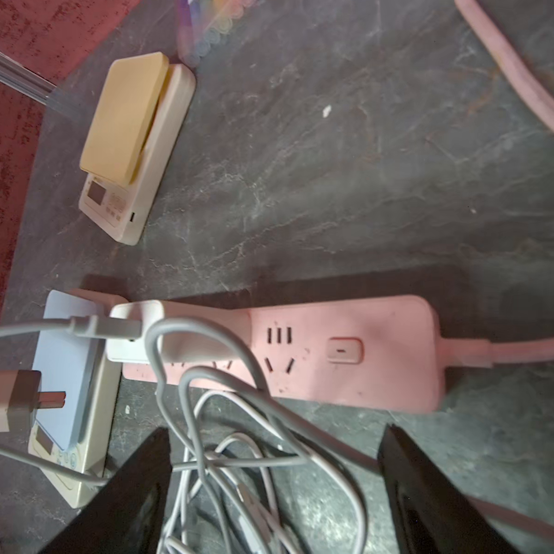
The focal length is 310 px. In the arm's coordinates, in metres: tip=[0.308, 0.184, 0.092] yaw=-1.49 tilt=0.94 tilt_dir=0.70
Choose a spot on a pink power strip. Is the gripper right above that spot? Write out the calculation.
Pink power strip: pixel (349, 352)
Spot straight below the gripper: (373, 415)
Error right in the image ≈ 0.002 m
Error up in the image ≈ 0.028 m
Image right, in the arm's axes = (cos(yaw), sin(yaw)) = (cos(-1.49), sin(-1.49)) = (0.081, -0.997)
Image up, in the arm's axes = (-sin(yaw), cos(yaw)) = (0.997, 0.081)
Move = error right × image right + error up × image up = 0.002 × (0.081, -0.997) + 0.028 × (0.997, 0.081) = (0.028, 0.000) m
New position = tip + move = (0.308, 0.184) + (0.028, 0.000) = (0.336, 0.184) m
Distance to move = √(0.028² + 0.000²) = 0.028 m
Lined up (within 0.02 m)? 0.028 ≥ 0.02, so no
